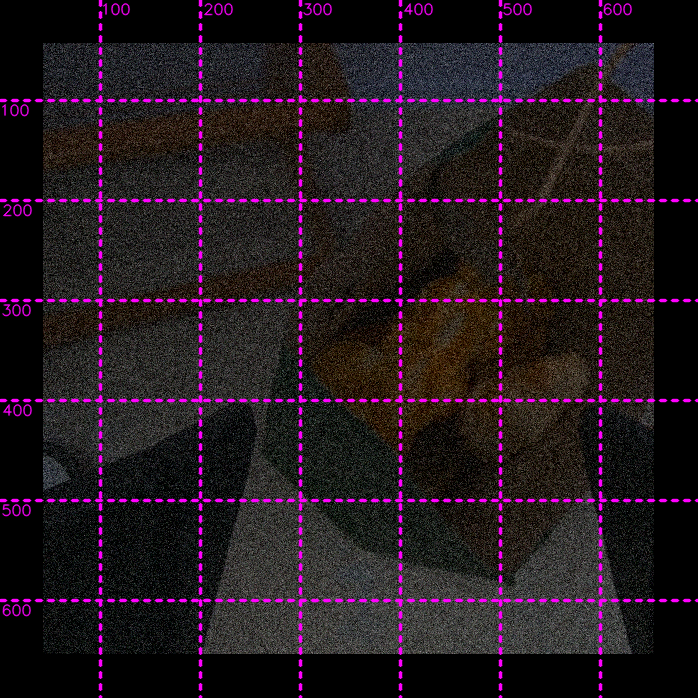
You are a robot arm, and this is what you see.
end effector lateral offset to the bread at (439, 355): right 11 mm
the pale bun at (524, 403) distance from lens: 284 mm
